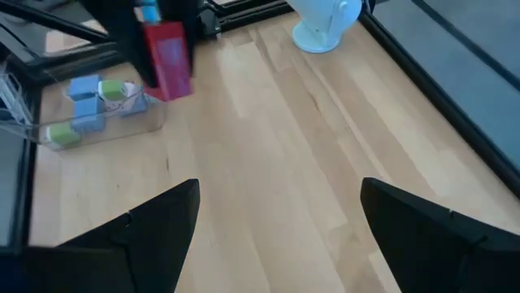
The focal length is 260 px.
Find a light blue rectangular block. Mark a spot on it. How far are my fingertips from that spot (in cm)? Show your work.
Where the fingertips would meet: at (284, 189), depth ~ 10.9 cm
Light blue rectangular block: at (89, 122), depth ~ 48.1 cm
Forward = object depth - fingertip depth = 48.1 - 10.9 = 37.2 cm
Right of the fingertips ~ -32.1 cm
Down from the fingertips ~ -5.9 cm
Distance = sqrt(forward**2 + right**2 + down**2) = sqrt(37.2**2 + (-32.1)**2 + (-5.9)**2) = 49.5 cm
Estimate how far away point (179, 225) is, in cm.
8.5
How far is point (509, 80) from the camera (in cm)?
150.0
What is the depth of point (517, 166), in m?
0.391
